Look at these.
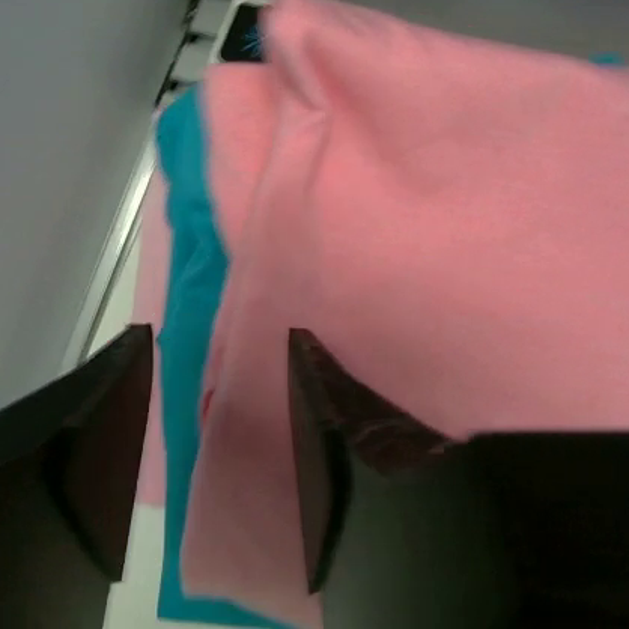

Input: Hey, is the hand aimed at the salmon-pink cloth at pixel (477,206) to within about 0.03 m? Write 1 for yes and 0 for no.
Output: 0
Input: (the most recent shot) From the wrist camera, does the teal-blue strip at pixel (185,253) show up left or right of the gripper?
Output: left
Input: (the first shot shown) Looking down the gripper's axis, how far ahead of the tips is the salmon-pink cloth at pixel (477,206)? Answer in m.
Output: 0.049 m
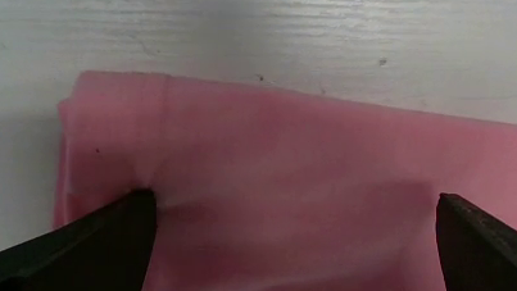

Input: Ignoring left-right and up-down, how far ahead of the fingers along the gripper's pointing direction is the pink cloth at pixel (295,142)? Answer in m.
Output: 0.016 m
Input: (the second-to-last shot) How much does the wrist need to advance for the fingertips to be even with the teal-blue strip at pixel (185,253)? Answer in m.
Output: 0.063 m
